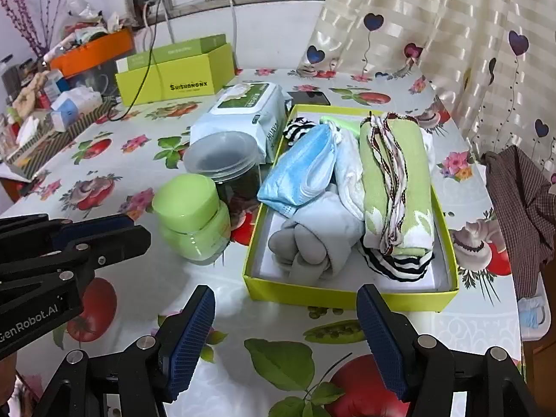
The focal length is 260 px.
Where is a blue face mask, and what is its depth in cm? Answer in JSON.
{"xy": [302, 174], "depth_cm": 18.5}
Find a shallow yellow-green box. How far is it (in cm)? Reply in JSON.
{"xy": [404, 297], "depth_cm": 15.4}
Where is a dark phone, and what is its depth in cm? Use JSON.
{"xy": [300, 98], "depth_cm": 43.8}
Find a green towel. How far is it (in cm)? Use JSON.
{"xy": [416, 229], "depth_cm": 16.9}
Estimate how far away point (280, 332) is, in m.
0.174
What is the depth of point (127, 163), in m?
0.341
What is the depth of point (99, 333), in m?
0.167
